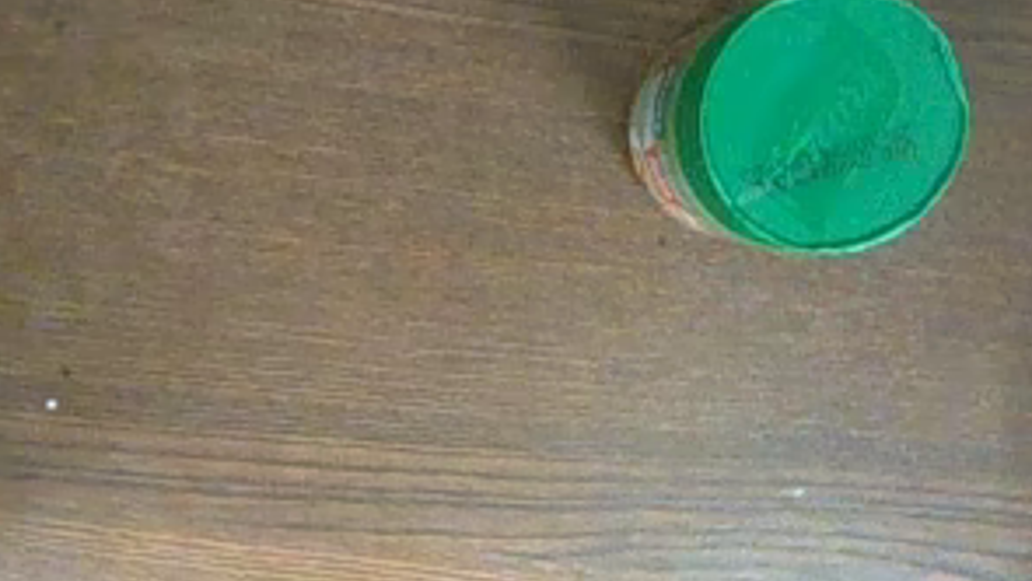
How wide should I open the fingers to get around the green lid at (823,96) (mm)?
70
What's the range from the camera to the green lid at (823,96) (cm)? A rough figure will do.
28
